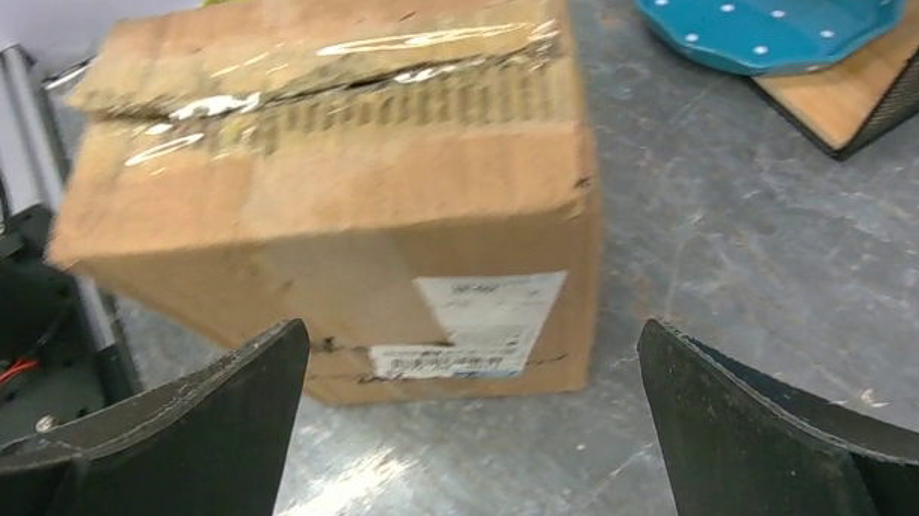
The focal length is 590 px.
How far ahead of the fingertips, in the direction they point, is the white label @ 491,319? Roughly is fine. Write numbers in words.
Five centimetres.
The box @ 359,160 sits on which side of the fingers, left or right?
Left.
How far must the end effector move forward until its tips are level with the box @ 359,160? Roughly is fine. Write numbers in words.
Five centimetres.
